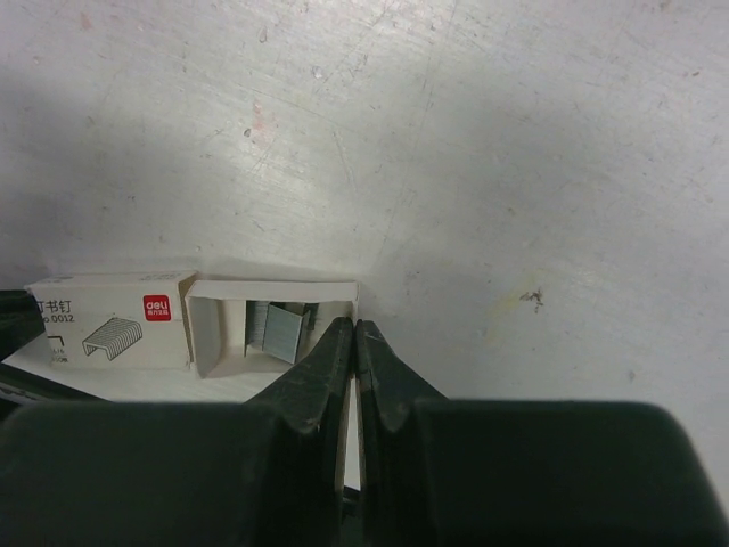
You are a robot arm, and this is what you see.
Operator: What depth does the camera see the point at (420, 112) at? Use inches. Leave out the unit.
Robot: 4.9
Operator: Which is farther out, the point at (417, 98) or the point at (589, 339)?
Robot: point at (589, 339)
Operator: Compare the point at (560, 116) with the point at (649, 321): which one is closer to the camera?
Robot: point at (560, 116)
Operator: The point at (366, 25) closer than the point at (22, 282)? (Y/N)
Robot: Y
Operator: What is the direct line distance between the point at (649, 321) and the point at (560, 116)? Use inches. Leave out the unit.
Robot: 2.9
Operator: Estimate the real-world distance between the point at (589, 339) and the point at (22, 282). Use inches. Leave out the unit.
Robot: 7.8
